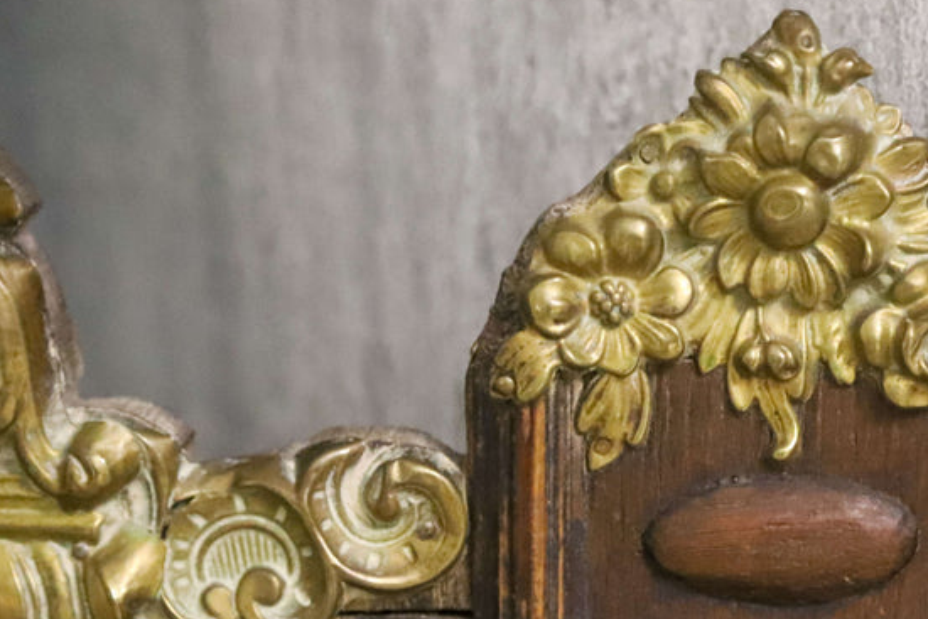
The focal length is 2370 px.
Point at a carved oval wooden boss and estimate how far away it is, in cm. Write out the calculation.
Pixel: (783, 538)
Edge pixels: (645, 542), (915, 538)
Span in pixels = √((915 − 645)² + (542 − 538)²) = 270 px
True span ≈ 5.2 cm
Distance = focal length × true span / span in pixels = 2370 × 5.2 / 270 = 45.6 cm
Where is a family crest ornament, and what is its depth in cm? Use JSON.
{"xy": [778, 270], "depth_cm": 45.5}
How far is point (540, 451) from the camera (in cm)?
45.7
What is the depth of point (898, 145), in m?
0.45
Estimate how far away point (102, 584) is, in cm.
45.7
